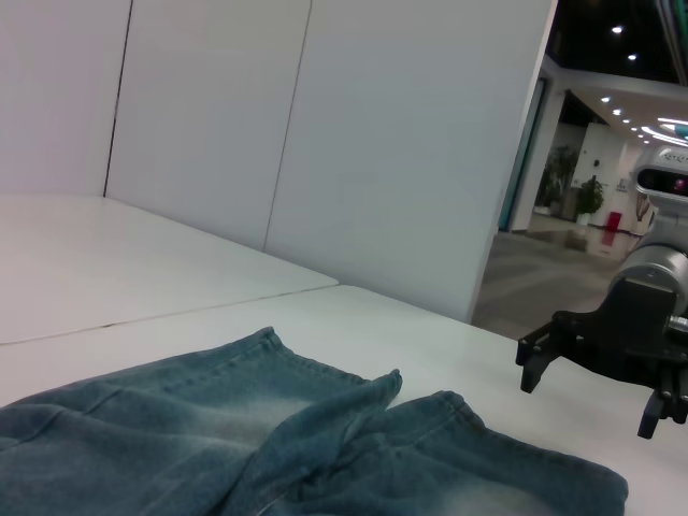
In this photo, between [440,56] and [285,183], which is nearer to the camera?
[440,56]

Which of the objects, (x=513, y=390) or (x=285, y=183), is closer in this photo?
(x=513, y=390)

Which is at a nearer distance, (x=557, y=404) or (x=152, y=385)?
(x=152, y=385)

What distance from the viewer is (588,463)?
52.8 cm

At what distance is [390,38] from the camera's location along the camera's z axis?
3.280 feet

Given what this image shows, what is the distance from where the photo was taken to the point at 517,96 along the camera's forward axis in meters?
0.923

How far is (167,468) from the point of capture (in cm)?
39.5

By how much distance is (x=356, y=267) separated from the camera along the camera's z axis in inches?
42.08

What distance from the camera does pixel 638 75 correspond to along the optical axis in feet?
17.938

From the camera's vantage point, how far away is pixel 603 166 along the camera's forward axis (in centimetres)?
532.1

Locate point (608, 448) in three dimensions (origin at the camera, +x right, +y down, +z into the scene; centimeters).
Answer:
(24.7, 17.0, 60.0)

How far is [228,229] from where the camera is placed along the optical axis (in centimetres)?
118.4

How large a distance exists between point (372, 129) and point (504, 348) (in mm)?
400

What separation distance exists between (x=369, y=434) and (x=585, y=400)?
1.125 feet

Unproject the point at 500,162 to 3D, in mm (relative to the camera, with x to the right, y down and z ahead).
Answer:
(235, -142, 944)

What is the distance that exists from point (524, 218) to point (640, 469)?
17.017 ft

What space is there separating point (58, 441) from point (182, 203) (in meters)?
0.854
